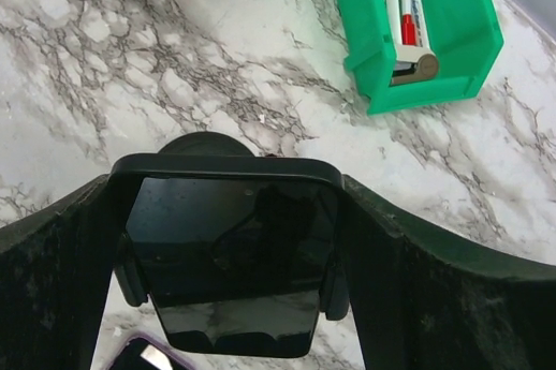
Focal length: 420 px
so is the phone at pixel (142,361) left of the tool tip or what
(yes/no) Yes
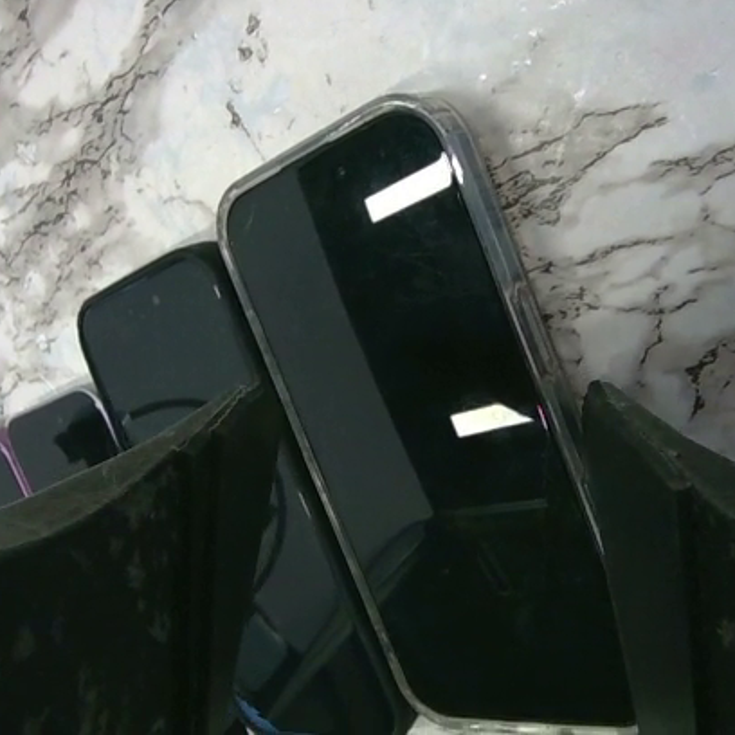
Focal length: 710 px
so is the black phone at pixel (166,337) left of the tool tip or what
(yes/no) Yes
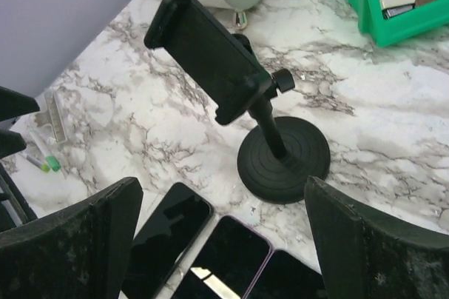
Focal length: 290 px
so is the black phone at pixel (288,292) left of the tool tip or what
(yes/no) No
